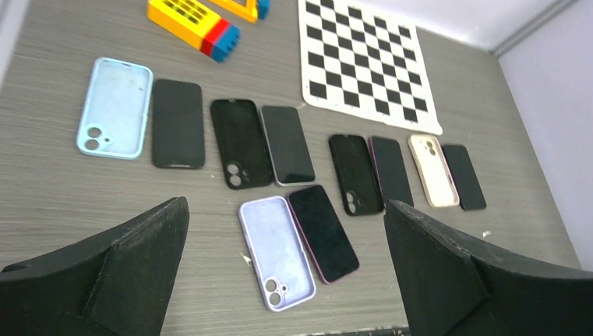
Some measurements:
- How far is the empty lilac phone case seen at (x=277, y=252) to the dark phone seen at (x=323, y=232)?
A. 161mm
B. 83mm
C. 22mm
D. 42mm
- B
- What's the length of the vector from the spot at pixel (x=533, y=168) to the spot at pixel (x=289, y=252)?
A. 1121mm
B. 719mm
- B
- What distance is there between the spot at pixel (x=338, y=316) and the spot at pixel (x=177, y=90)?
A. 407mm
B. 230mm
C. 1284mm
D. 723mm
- A
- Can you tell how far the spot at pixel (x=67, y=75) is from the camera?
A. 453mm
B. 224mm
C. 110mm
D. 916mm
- A
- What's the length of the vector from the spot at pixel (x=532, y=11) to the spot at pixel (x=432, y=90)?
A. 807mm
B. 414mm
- B
